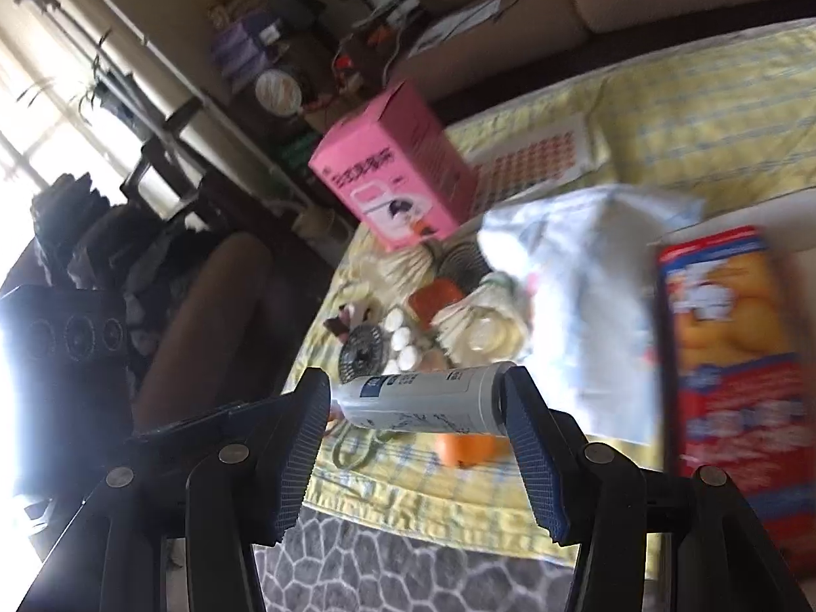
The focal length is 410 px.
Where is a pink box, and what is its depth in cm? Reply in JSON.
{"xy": [390, 163], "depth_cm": 37.6}
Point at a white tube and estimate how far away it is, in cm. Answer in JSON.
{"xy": [456, 400], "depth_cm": 12.1}
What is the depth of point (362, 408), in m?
0.144
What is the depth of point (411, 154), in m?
0.374
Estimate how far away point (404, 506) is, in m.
0.265
